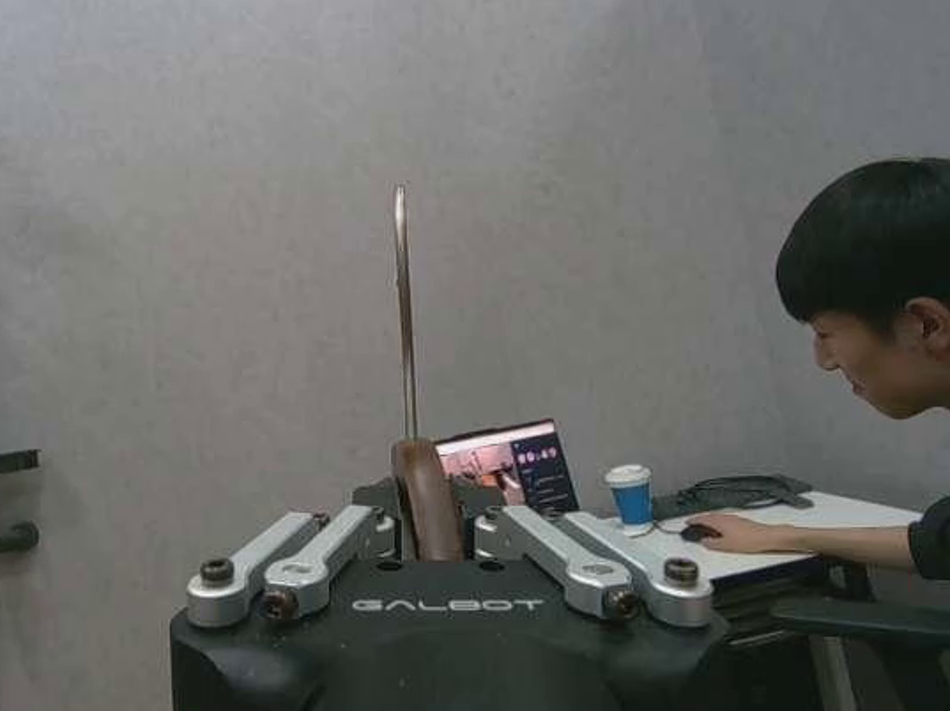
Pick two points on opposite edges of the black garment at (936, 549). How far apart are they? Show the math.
Real size ≈ 10.1 cm
Opposite edges: (936, 503), (936, 579)
Apparent size = 579 − 503 = 76 px
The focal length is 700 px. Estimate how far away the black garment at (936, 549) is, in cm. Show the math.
Distance from the camera = focal length × real size ÷ apparent size = 700 × 10.1 ÷ 76 = 93.0 cm
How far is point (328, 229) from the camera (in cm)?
161.7
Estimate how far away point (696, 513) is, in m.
1.46
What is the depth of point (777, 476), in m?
1.58
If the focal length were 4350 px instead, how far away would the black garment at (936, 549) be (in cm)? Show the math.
Distance from the camera = focal length × real size ÷ apparent size = 4350 × 10.1 ÷ 76 = 578.1 cm
